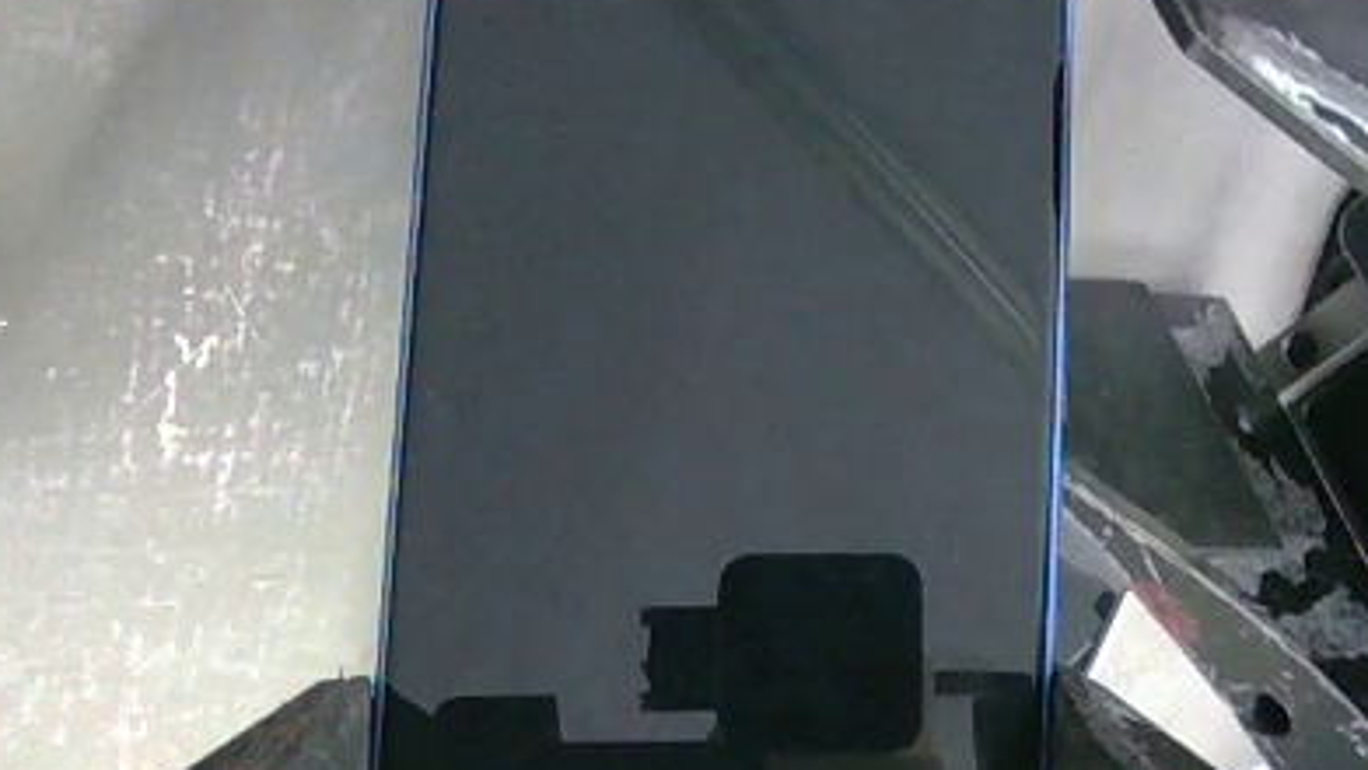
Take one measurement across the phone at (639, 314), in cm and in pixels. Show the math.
Actual size ≈ 6.6 cm
Edge pixels: (409, 308), (1060, 326)
Size in the image = √((1060 − 409)² + (326 − 308)²) = 651 px
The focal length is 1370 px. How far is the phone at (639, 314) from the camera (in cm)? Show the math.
Depth = focal length × actual size ÷ size in the image = 1370 × 6.6 ÷ 651 = 13.9 cm
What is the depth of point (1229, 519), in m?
0.19
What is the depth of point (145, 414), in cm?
18.0
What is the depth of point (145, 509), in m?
0.19
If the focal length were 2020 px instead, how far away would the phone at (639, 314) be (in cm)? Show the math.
Depth = focal length × actual size ÷ size in the image = 2020 × 6.6 ÷ 651 = 20.5 cm
